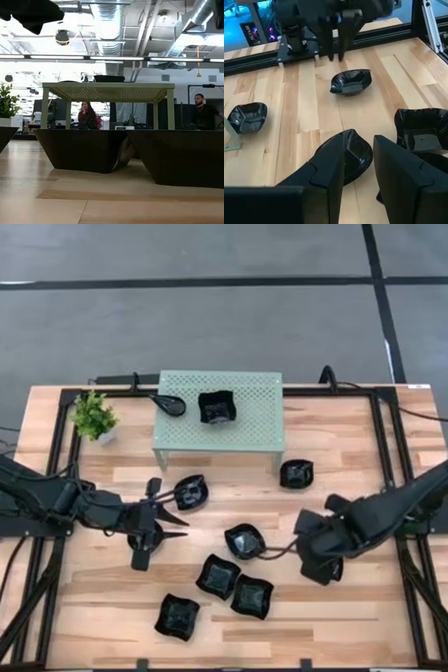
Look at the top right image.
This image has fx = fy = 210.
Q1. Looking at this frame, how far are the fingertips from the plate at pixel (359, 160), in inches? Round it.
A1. 8 inches

